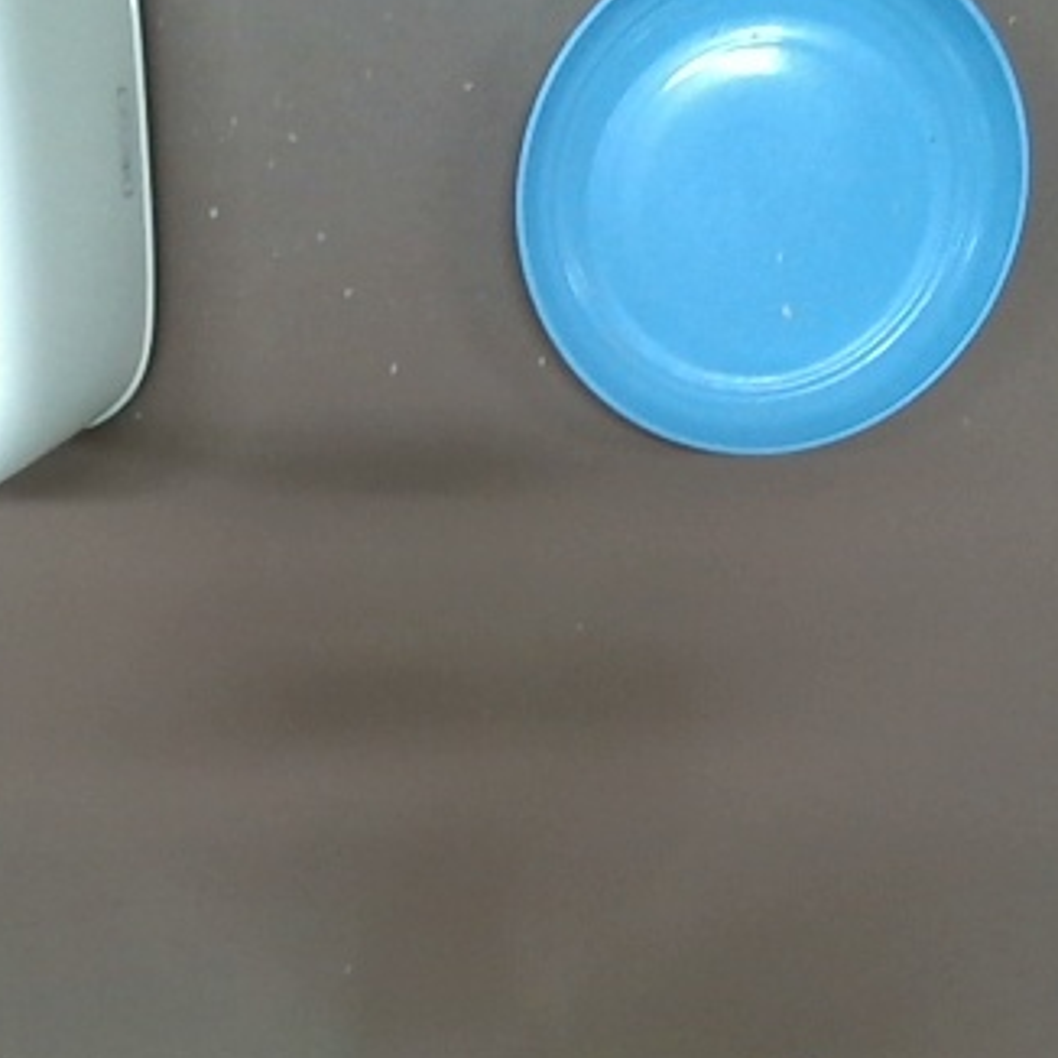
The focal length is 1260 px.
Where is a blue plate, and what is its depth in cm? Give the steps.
Location: (770, 202)
Edges: (520, 186), (1027, 186)
Size in pixels = 1027 - 520 = 507 px
Real size ≈ 19.6 cm
Depth = focal length * real size / size in pixels = 1260 * 19.6 / 507 = 48.7 cm
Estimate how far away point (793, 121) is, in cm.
49.5
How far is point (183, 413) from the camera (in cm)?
54.4
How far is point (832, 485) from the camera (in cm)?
55.3
